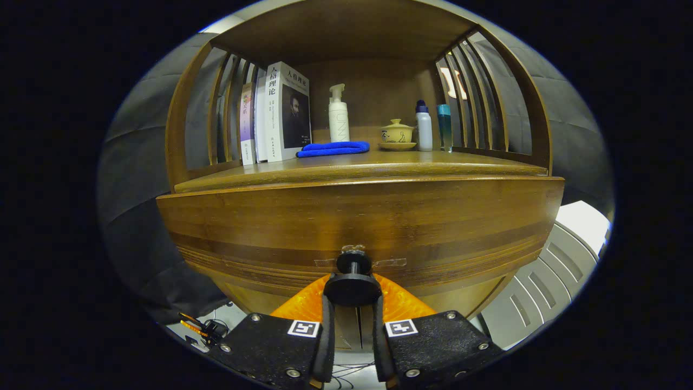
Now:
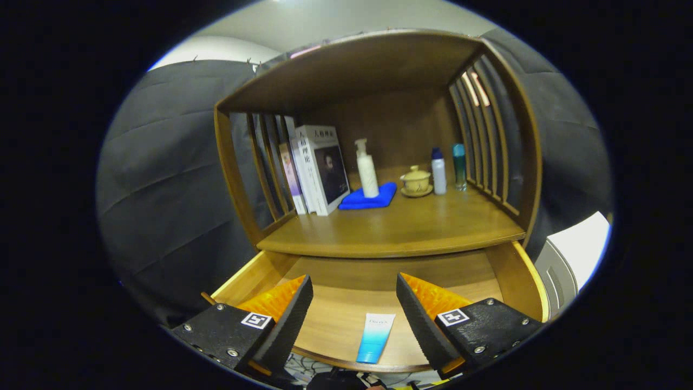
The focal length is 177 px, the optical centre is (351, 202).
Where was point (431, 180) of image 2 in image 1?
[416, 132]
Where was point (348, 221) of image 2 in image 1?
[310, 160]
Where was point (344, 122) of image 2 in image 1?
[319, 78]
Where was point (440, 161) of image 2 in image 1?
[426, 114]
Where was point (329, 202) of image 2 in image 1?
[286, 147]
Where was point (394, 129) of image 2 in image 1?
[374, 88]
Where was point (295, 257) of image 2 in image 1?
[229, 219]
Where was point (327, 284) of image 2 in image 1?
hidden
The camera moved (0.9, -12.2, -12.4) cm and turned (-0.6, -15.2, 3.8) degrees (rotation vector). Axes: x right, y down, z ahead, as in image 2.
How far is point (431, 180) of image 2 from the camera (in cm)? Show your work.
In image 1: (416, 132)
Lens distortion: too large to triangulate
Depth ≈ 43.7 cm
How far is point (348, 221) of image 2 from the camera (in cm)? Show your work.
In image 1: (310, 160)
Lens distortion: too large to triangulate
Depth ≈ 38.8 cm
